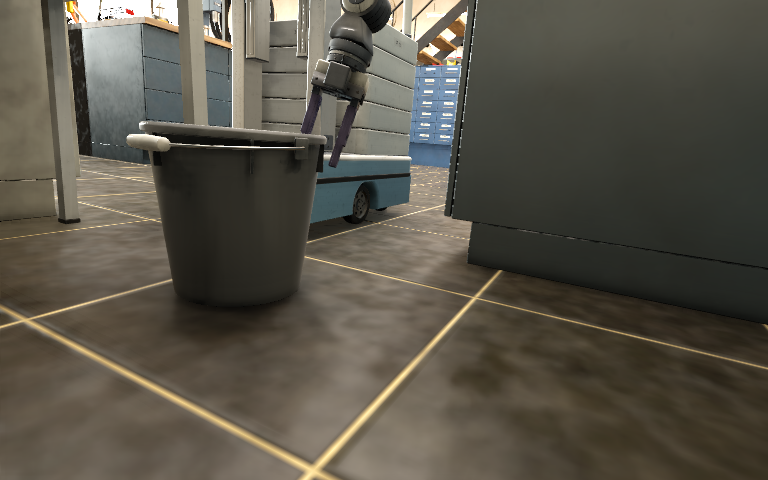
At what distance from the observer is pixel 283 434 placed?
368 millimetres

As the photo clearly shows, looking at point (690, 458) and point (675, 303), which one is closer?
point (690, 458)

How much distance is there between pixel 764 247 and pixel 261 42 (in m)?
1.33

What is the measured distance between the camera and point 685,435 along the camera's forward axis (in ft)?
1.35

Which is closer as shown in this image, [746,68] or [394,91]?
[746,68]

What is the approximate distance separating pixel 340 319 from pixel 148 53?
2742 mm

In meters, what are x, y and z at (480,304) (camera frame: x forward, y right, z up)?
(0.717, 0.169, -0.113)

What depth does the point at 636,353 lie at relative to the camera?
57.9 cm

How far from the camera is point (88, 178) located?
6.130ft

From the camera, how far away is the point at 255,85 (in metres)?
1.33

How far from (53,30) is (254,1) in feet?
1.71

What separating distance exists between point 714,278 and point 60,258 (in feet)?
4.02

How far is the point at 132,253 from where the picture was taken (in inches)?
33.25

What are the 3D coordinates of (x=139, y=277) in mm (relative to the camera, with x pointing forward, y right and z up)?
(716, -428, -66)

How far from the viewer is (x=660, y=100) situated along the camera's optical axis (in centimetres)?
74.5

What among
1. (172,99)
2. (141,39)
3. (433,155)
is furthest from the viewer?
(433,155)

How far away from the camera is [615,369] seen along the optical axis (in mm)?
530

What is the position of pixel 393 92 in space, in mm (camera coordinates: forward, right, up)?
(1359, 32, 490)

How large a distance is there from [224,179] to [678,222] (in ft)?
2.61

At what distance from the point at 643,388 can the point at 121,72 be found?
3251mm

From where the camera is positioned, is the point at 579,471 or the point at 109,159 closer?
the point at 579,471

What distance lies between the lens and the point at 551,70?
0.82 meters

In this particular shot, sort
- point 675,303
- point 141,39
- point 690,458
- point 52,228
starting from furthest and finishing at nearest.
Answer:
point 141,39
point 52,228
point 675,303
point 690,458
